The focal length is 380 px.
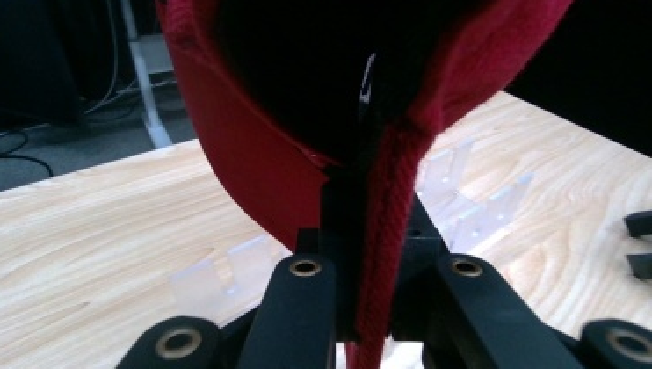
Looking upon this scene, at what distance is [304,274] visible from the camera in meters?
0.073

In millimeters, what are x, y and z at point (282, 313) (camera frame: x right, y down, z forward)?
(-7, 21, 62)

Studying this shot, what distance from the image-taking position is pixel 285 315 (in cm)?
6.2

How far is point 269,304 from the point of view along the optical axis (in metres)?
0.065

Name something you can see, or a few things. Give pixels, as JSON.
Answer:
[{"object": "red cloth", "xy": [243, 160]}]

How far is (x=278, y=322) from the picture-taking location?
60mm

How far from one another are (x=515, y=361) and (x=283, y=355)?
3.3cm

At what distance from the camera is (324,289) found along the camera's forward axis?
0.225 ft

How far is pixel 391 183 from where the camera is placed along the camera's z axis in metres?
0.072

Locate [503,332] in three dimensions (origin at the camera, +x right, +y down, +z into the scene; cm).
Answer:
(2.7, 2.3, 5.8)

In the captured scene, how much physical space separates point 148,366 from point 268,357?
0.017 metres

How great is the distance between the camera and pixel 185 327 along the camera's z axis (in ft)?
0.199

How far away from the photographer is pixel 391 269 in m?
0.076
